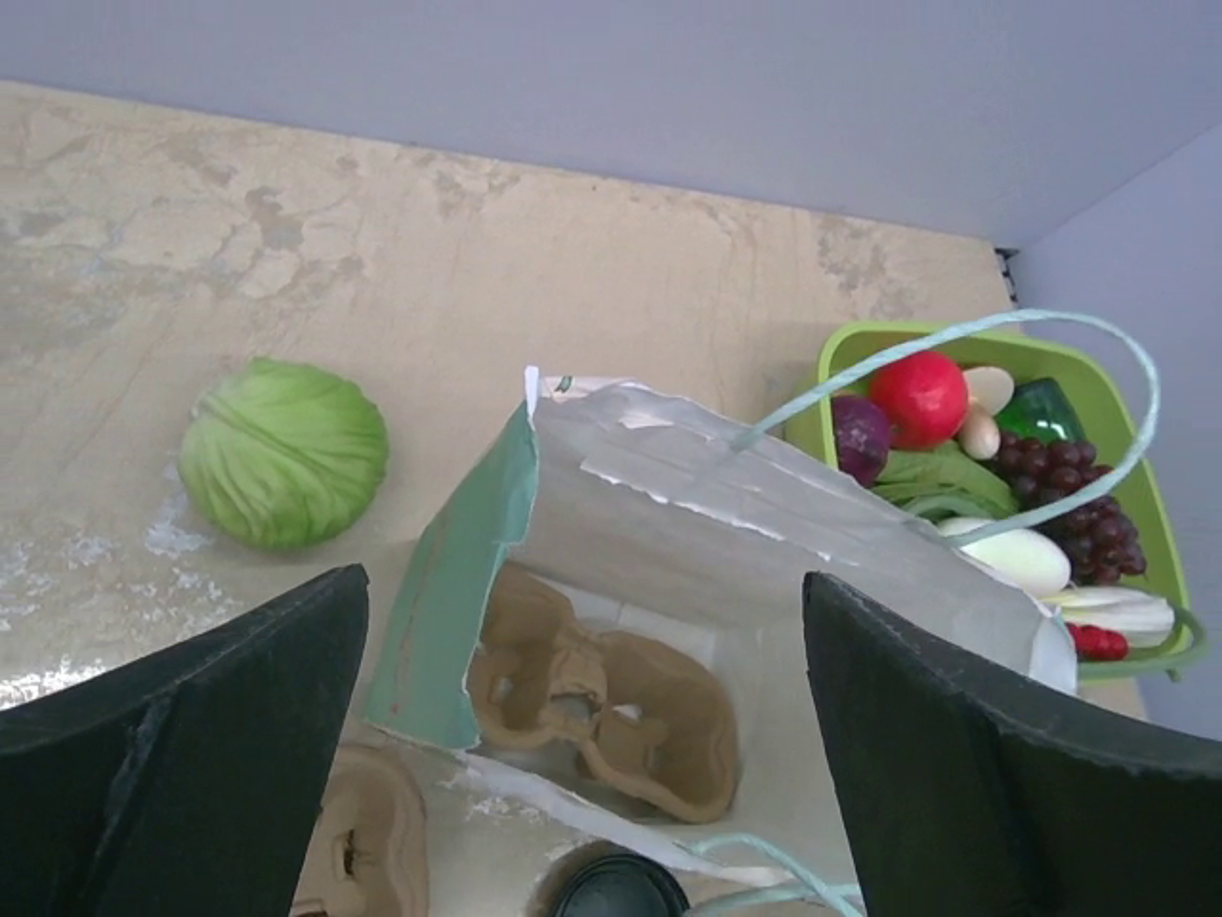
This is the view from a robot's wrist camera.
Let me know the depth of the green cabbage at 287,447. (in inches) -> 14.1 in
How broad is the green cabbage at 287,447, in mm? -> 95 mm
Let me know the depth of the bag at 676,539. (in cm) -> 33.0 cm
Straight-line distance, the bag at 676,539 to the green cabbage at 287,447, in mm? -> 193 mm
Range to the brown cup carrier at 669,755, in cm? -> 44.6 cm
